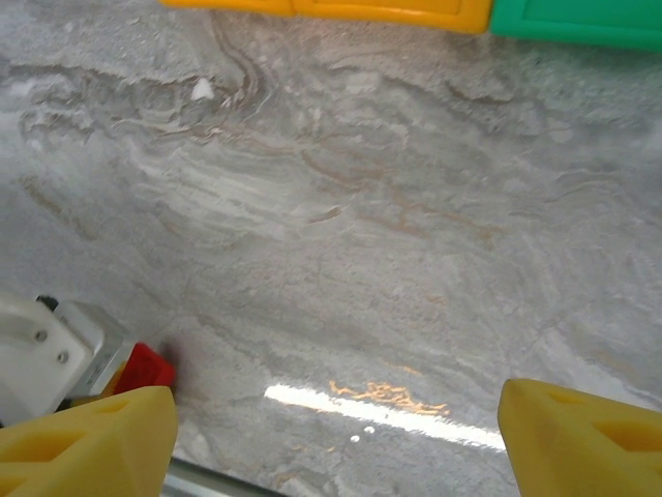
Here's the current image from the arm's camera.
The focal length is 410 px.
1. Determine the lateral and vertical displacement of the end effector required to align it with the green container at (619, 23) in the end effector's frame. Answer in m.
0.132 to the right, 0.087 up
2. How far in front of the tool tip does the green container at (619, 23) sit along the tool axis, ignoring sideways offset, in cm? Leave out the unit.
14.2
